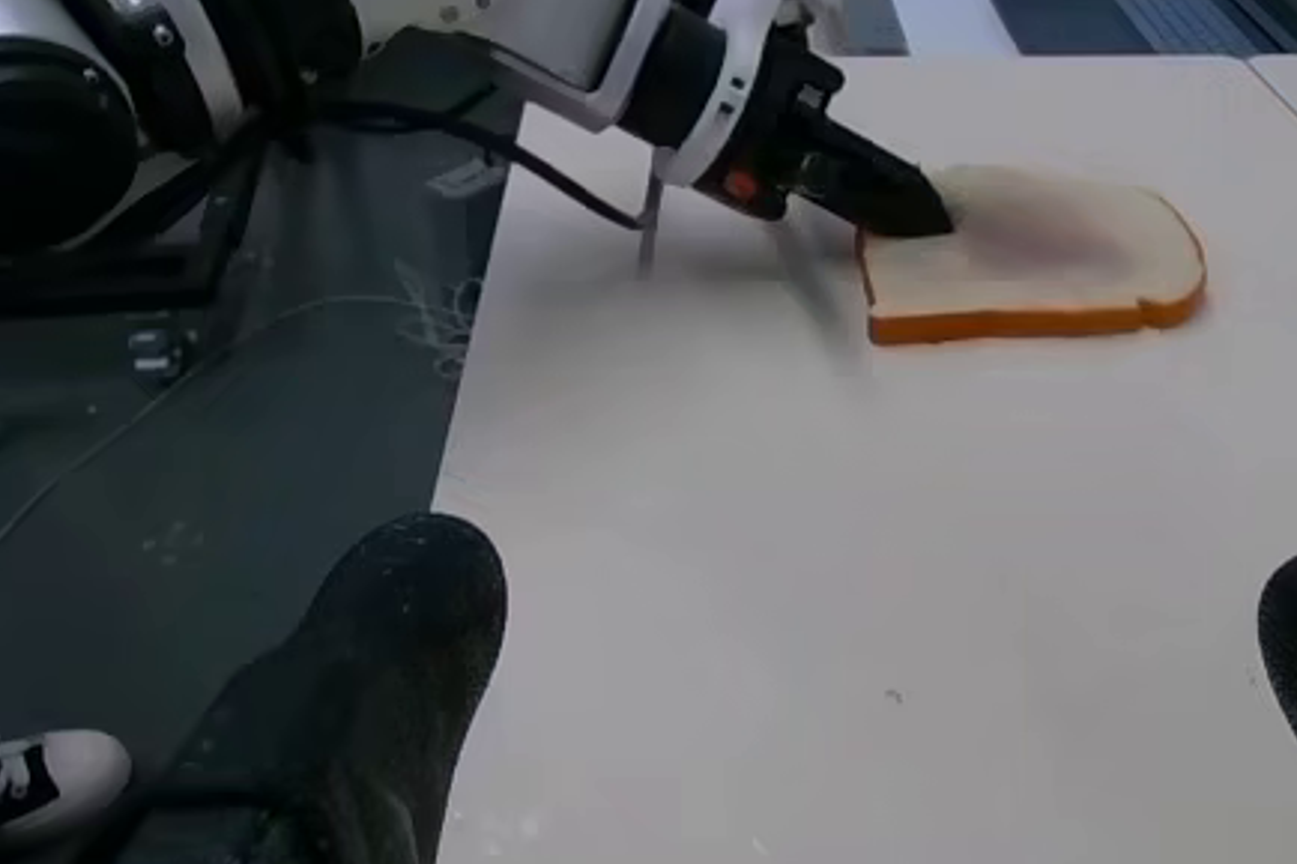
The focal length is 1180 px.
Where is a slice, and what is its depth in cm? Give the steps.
Position in the image: (1053, 252)
Edges: (862, 259), (1199, 242)
Size in the image = sqrt((1199 - 862)**2 + (259 - 242)**2) = 337 px
Actual size ~ 13.9 cm
Distance = focal length * actual size / size in the image = 1180 * 13.9 / 337 = 48.7 cm
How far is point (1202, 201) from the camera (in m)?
0.505
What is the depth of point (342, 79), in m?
0.378
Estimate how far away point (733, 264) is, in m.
0.450
